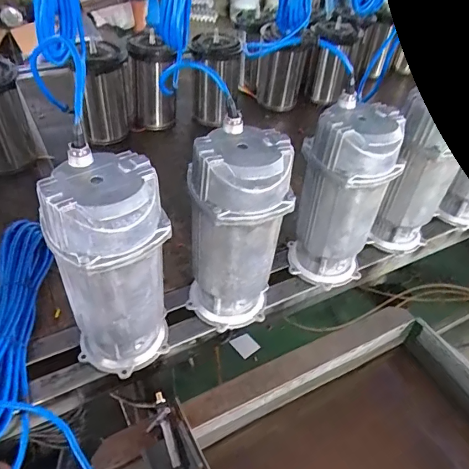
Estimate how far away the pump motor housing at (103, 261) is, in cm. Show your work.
Endpoints: (71, 143), (135, 372)
True span ≈ 30.0 cm
Apparent span = sqrt((135 - 71)^2 + (372 - 143)^2) = 238 px
Focal length ≈ 440 px
Depth = focal length * true span / apparent span = 440 * 30.0 / 238 = 55.5 cm
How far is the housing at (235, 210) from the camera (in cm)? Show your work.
Endpoints: (240, 115), (240, 328)
True span ≈ 30.6 cm
Apparent span = 328 - 115 = 213 px
Depth = focal length * true span / apparent span = 440 * 30.6 / 213 = 63.2 cm
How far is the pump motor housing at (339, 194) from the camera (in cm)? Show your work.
Endpoints: (360, 104), (334, 287)
True span ≈ 29.7 cm
Apparent span = sqrt((360 - 334)^2 + (287 - 104)^2) = 185 px
Depth = focal length * true span / apparent span = 440 * 29.7 / 185 = 70.6 cm
